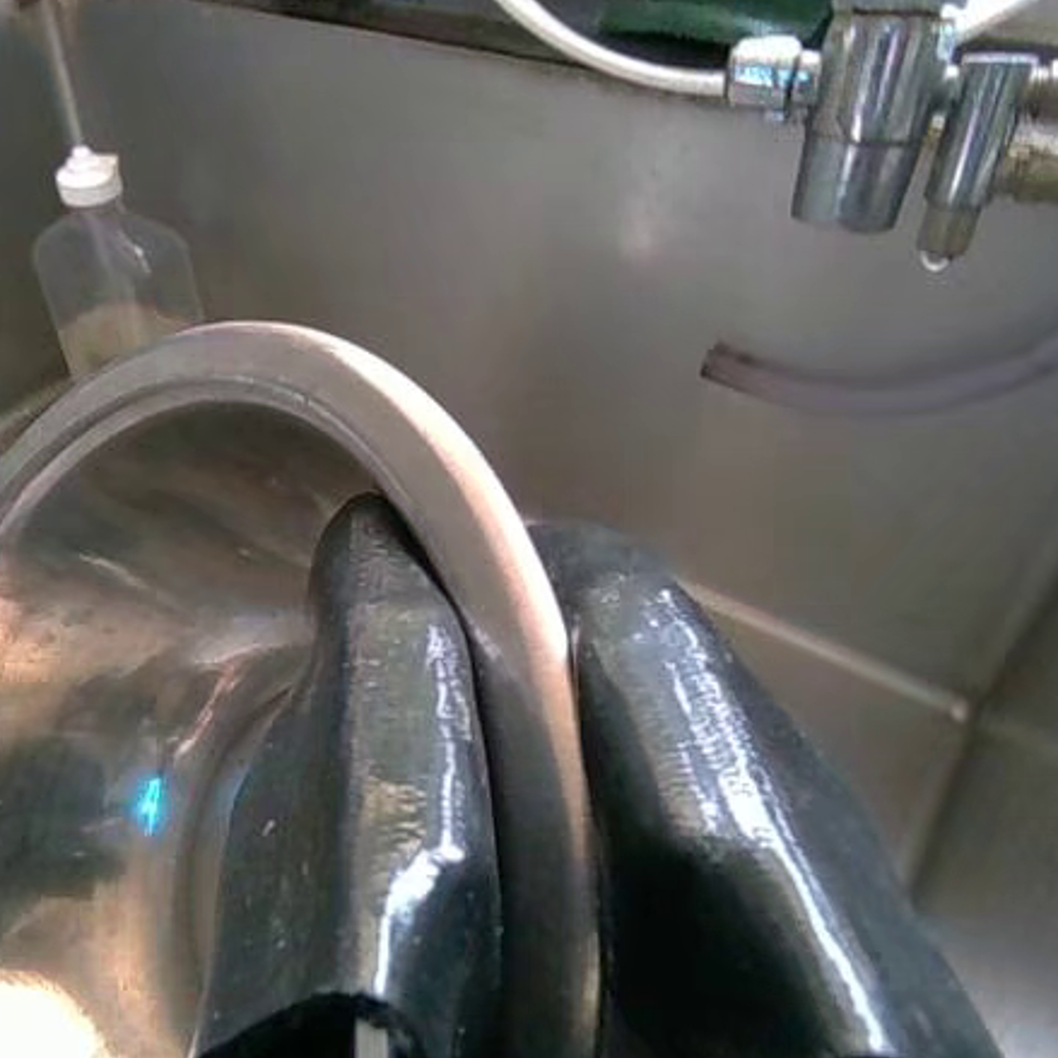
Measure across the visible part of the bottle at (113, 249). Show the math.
Real size ≈ 6.7 cm
Edge pixels: (37, 276), (171, 230)
Size in the image = √((171 - 37)² + (276 - 230)²) = 142 px
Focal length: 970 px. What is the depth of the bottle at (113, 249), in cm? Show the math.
Distance from the camera = focal length · real size / size in the image = 970 · 6.7 / 142 = 45.8 cm
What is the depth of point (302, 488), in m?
0.12
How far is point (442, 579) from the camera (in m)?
0.08
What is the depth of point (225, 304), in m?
0.55
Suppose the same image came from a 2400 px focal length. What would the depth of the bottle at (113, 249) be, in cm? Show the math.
Distance from the camera = focal length · real size / size in the image = 2400 · 6.7 / 142 = 113.2 cm
